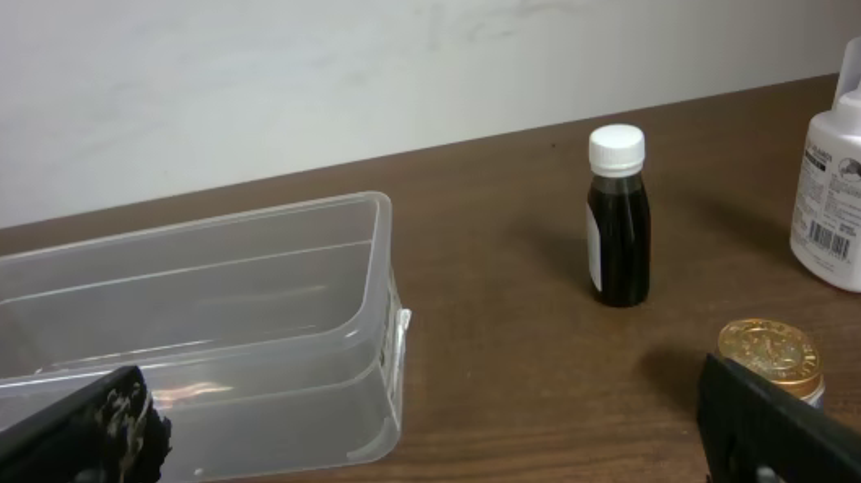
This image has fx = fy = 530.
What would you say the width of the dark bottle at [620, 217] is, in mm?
36 mm

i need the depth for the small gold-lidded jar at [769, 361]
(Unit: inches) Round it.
9 in

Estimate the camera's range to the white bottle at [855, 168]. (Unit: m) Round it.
0.28 m

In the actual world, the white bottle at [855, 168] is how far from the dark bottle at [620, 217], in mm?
119 mm

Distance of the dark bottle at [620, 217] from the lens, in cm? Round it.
31 cm

